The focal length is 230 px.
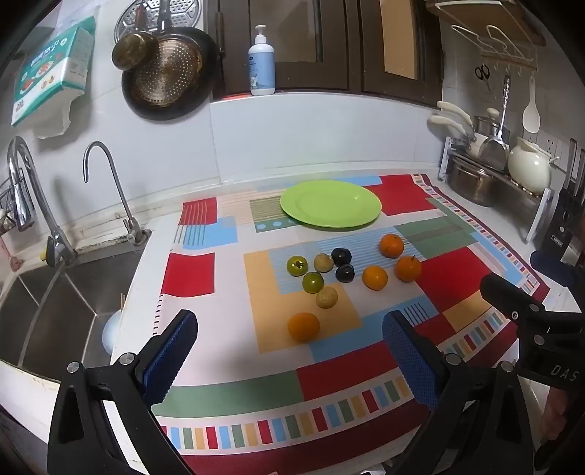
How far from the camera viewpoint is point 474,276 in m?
0.29

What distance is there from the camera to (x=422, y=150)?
585mm

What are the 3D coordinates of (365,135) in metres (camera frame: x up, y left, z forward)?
(0.303, -0.201, 0.524)

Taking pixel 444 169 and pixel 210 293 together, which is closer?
pixel 210 293

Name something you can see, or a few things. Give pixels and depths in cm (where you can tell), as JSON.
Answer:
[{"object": "steel sink", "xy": [55, 311]}, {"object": "empty green plate", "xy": [331, 203], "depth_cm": 48.6}, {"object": "colourful patterned cloth", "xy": [227, 398], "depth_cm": 18.4}]

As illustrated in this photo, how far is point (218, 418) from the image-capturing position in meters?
0.17

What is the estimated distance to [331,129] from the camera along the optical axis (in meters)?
0.50

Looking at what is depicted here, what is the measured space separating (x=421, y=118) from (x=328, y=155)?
1.116 ft

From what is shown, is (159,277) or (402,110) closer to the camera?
(159,277)

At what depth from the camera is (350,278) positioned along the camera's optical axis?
299mm

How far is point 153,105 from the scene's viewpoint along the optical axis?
32.8 centimetres

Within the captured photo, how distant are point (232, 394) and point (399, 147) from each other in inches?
27.66

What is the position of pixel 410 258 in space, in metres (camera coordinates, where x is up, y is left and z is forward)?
(-0.015, -0.173, 0.289)

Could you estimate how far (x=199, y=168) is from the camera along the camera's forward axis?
1.582ft

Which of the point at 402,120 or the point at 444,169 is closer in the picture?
the point at 402,120

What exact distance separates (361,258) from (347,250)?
3.7 centimetres

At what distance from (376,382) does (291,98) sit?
1.786 ft

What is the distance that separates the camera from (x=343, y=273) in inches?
11.70
